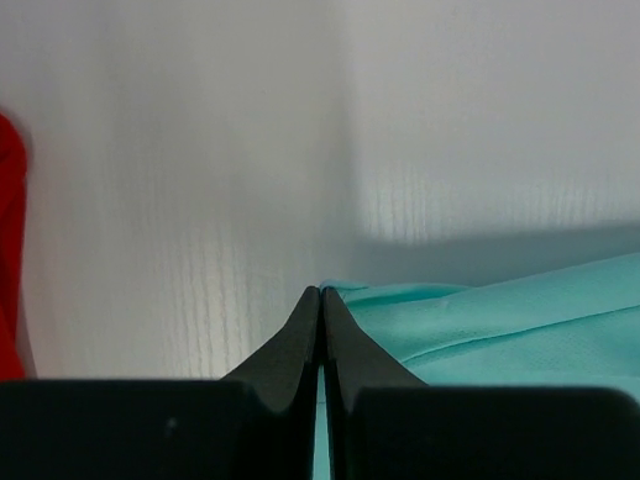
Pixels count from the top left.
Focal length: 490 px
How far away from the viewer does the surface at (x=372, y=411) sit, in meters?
0.033 m
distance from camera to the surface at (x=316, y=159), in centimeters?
18.8 cm
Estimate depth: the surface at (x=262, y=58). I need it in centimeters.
18.1 cm
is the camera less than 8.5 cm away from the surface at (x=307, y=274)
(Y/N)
N
